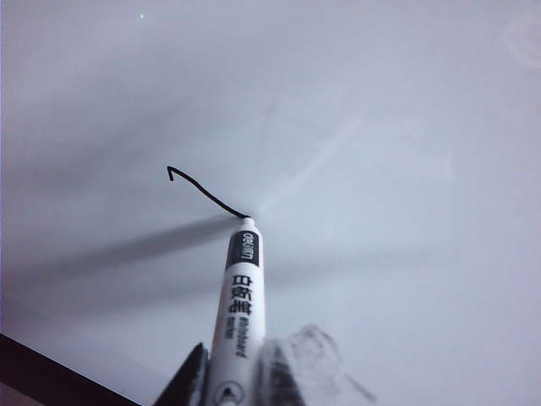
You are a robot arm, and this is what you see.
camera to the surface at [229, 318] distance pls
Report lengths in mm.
It's about 111mm away.
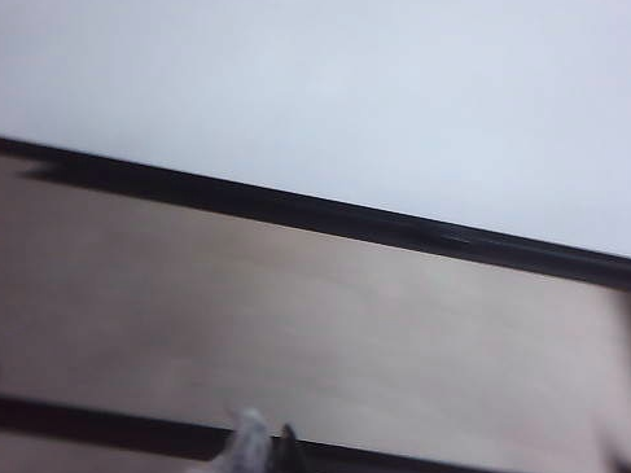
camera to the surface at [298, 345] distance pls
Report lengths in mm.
It's about 419mm away.
